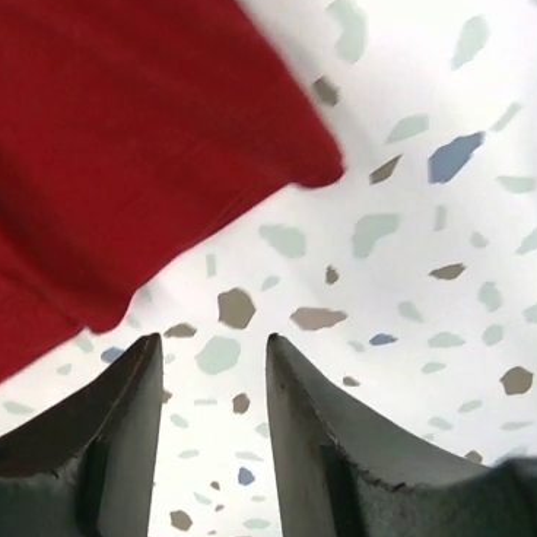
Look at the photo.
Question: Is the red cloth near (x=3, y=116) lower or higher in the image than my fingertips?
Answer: higher

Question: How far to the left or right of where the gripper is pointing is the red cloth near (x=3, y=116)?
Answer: 68 mm left

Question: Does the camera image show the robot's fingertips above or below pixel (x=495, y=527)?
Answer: above

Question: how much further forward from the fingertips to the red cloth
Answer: 78 mm

